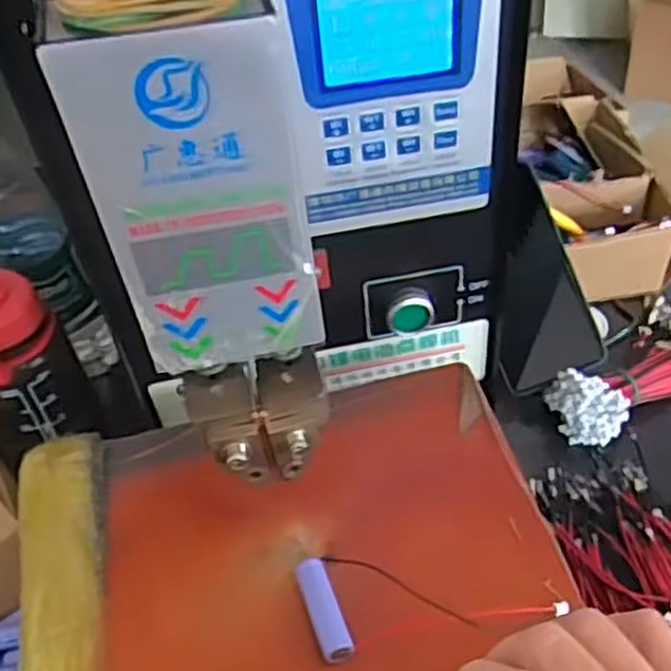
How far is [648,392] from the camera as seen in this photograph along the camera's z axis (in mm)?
601

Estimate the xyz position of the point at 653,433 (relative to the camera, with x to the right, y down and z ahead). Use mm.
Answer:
(245, 75, 602)

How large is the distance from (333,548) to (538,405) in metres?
0.274

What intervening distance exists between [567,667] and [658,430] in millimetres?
409

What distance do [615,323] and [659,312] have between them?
0.135 feet

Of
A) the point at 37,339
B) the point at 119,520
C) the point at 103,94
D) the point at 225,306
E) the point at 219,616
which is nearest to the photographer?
the point at 103,94

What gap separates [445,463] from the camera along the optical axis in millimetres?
436

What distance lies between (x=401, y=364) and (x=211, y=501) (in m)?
0.172

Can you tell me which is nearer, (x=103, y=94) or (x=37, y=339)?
(x=103, y=94)

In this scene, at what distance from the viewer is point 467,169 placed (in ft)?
1.479

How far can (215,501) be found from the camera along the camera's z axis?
0.431m

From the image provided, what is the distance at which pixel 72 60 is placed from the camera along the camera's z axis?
25.4cm

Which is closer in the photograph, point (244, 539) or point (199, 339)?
point (199, 339)

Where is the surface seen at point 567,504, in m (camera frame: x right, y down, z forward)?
(0.162, 0.118, 0.546)

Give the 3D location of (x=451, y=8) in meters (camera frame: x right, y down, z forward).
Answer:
(0.055, -0.148, 0.395)

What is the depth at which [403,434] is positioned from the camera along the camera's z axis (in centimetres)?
45.7

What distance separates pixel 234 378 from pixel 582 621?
179mm

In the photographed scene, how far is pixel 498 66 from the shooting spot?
0.413 metres

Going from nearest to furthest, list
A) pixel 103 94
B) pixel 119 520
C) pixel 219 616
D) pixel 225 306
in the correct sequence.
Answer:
1. pixel 103 94
2. pixel 225 306
3. pixel 219 616
4. pixel 119 520

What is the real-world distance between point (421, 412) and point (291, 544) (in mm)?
113

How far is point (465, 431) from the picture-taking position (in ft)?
1.480

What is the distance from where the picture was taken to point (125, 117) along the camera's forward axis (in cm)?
26.7

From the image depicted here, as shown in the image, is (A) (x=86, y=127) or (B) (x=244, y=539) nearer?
(A) (x=86, y=127)
